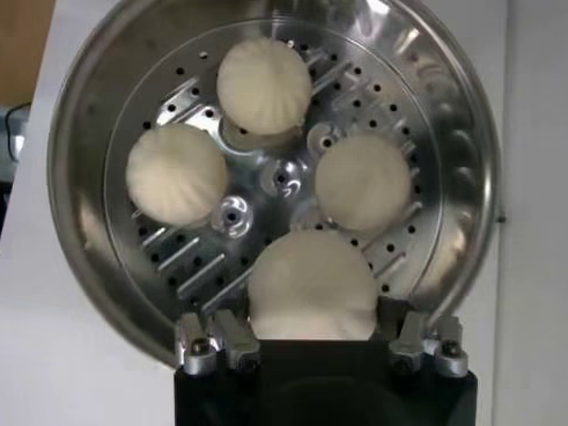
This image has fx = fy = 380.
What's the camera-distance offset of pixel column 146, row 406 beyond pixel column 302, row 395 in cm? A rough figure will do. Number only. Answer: 30
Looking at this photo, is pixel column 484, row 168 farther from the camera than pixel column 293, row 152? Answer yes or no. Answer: no
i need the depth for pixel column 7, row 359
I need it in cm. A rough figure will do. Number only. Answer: 42
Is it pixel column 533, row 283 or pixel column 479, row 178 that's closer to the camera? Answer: pixel column 479, row 178
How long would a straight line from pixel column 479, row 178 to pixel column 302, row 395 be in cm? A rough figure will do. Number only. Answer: 20
